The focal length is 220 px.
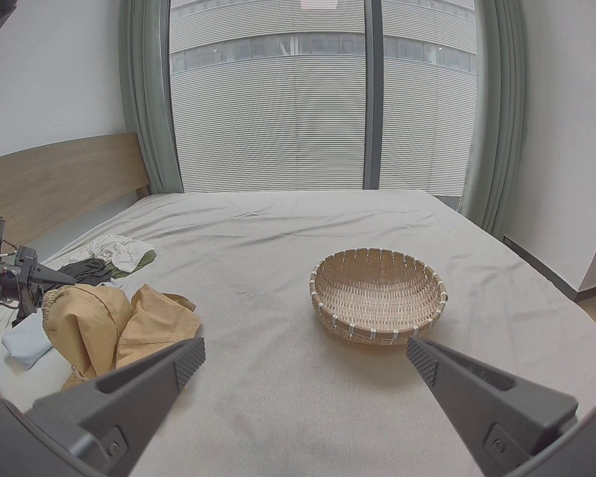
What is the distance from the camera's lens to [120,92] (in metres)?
1.100

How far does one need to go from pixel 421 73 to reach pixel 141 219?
5.894ft

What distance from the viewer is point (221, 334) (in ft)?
1.325

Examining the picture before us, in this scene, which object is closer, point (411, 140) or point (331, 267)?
point (331, 267)

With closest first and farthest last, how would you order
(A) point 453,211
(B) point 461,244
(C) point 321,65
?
(B) point 461,244
(A) point 453,211
(C) point 321,65

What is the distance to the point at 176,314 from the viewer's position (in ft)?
1.293

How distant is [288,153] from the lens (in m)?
1.407

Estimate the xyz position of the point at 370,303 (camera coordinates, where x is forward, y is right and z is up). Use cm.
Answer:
(46.7, 16.2, -14.7)

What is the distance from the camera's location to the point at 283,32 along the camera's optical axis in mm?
1063

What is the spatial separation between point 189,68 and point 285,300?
5.411ft

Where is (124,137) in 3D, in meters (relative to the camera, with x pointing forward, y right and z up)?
(1.149, -1.164, 0.661)

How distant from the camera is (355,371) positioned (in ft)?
1.038

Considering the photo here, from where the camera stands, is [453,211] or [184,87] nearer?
[453,211]

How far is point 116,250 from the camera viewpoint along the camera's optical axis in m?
0.638

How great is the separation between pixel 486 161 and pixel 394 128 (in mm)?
649

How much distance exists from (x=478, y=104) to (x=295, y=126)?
1194 millimetres

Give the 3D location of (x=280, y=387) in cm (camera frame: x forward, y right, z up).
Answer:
(30.3, -2.9, -23.0)

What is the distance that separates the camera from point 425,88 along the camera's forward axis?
104.5cm

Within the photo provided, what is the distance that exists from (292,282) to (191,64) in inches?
63.82

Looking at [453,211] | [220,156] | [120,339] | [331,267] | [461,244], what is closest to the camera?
[120,339]

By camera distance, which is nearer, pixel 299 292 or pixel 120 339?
pixel 120 339

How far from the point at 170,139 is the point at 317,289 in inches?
57.70

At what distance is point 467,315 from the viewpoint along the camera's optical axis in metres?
0.382
